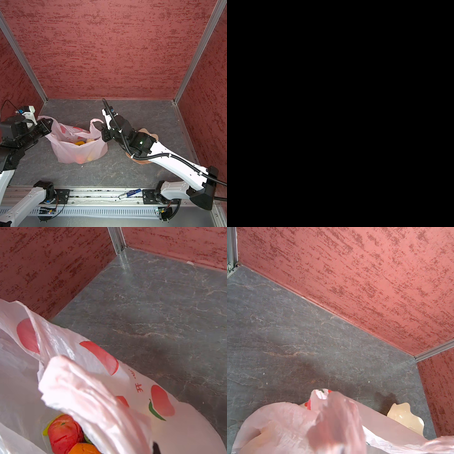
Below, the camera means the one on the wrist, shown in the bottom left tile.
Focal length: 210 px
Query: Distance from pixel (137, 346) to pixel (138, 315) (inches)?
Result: The distance is about 4in.
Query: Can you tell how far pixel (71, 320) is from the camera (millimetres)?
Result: Roughly 661mm from the viewpoint.
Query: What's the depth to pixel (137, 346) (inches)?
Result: Its depth is about 21in.
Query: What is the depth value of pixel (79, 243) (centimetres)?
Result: I'd say 73cm.
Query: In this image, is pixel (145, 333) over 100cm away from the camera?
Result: No
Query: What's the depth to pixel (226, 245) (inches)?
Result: Roughly 21in.
